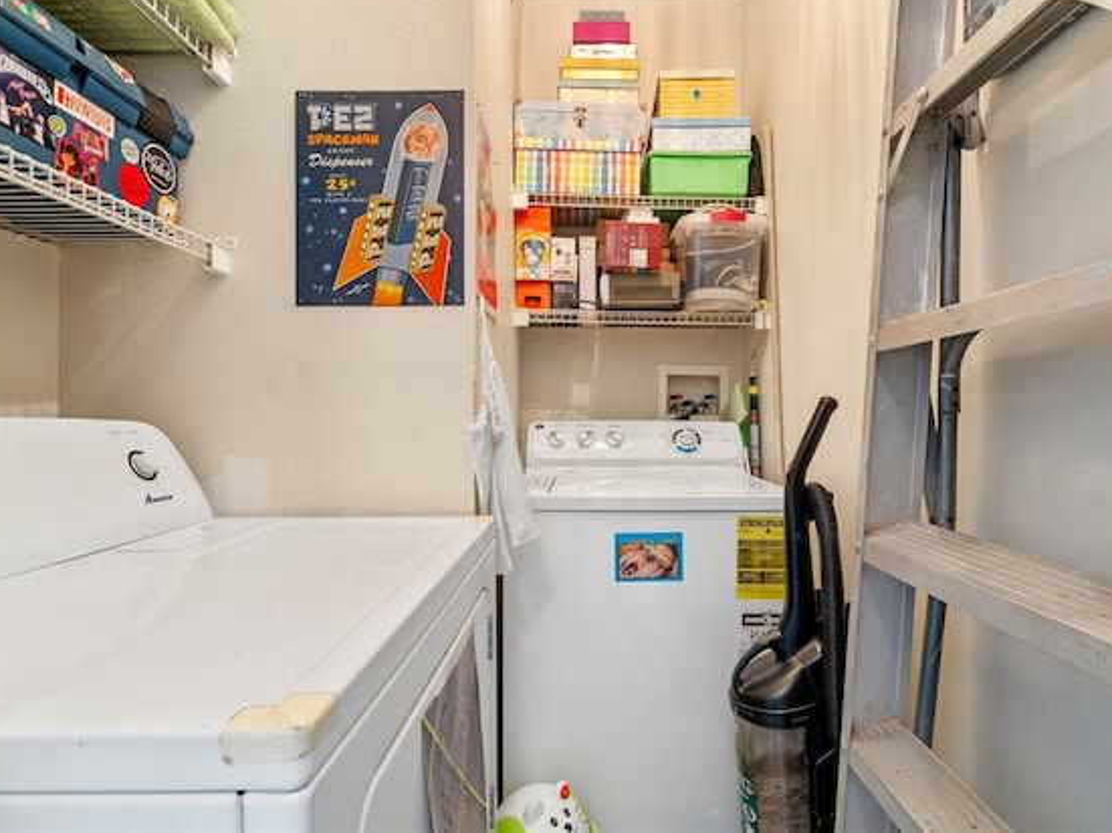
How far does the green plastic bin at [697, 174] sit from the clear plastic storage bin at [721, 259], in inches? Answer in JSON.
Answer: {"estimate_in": 10.9}
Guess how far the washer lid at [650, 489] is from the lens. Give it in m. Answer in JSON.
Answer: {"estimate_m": 1.778}
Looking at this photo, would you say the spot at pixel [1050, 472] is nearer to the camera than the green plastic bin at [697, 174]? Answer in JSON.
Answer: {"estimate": true}
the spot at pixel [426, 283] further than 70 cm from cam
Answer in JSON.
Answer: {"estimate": true}
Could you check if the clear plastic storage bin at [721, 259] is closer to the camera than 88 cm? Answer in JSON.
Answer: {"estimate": false}
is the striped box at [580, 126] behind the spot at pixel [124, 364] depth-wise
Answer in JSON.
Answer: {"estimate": true}
